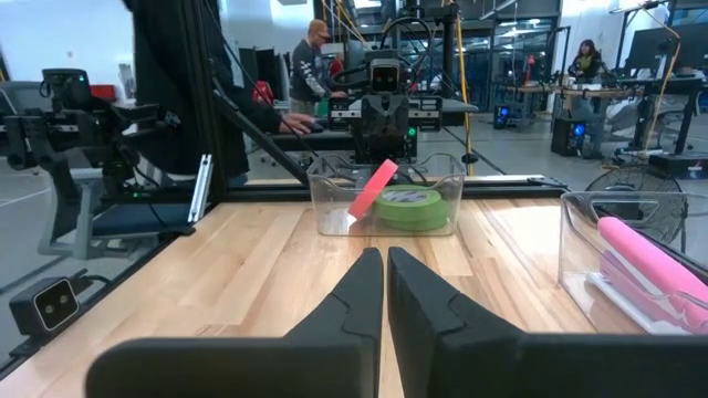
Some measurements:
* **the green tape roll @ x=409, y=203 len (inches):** 5
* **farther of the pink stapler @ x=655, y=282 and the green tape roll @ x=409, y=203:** green tape roll
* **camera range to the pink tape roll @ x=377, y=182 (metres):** 0.57
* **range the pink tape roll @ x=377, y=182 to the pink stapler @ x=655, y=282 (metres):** 0.35
